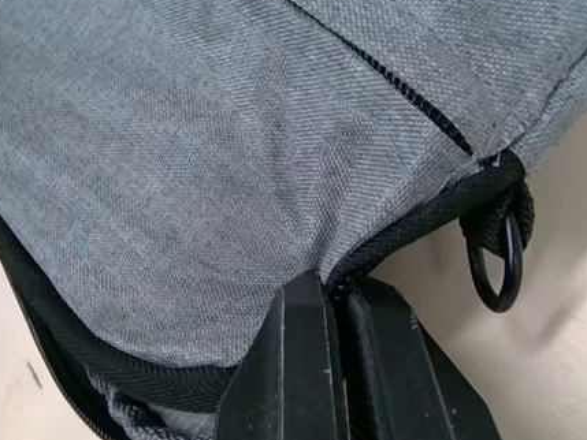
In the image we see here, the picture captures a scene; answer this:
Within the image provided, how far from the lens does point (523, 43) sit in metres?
0.08

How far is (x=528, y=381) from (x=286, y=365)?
55mm

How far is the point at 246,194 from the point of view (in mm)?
106

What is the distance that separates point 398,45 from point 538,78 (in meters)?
0.02

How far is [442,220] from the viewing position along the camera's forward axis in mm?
85

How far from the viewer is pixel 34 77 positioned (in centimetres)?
14.3

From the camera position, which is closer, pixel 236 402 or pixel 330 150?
pixel 236 402

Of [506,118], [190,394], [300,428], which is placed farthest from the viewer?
[190,394]

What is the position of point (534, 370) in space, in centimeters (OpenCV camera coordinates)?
(4.4, 2.8, 9.8)

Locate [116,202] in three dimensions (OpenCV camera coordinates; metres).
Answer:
(-0.041, -0.004, 0.124)

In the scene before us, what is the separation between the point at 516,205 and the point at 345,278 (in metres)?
0.03

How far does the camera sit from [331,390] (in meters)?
0.06

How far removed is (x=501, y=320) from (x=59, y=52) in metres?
0.12

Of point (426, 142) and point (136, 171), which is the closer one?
point (426, 142)

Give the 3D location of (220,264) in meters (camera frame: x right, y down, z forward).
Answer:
(-0.015, 0.009, 0.109)

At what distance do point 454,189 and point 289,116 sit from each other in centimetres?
3.4

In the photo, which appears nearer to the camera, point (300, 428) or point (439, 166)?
point (300, 428)

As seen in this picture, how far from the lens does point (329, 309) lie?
78 mm

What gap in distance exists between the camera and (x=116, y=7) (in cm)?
12.6

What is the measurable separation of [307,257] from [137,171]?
0.05 m

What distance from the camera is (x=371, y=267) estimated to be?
3.51 inches

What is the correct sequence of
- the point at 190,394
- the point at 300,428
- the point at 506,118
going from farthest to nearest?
1. the point at 190,394
2. the point at 506,118
3. the point at 300,428

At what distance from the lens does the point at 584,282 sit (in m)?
0.10
